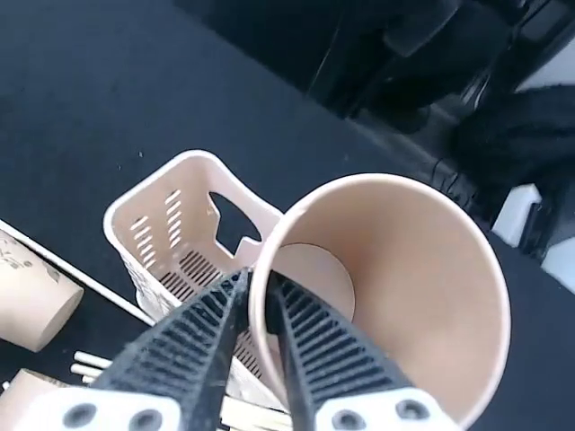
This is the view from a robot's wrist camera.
Operator: distance camera point (124, 118)
Robot: 40.8 cm
Operator: Point (19, 182) vs point (525, 305): is the first one nearer the camera?
Robot: yes
Operator: Tell me the distance from the viewpoint to point (563, 219).
Robot: 76.7 cm
Operator: How far away does point (21, 89) sit from the point where this was shot?
Robot: 39.7 cm
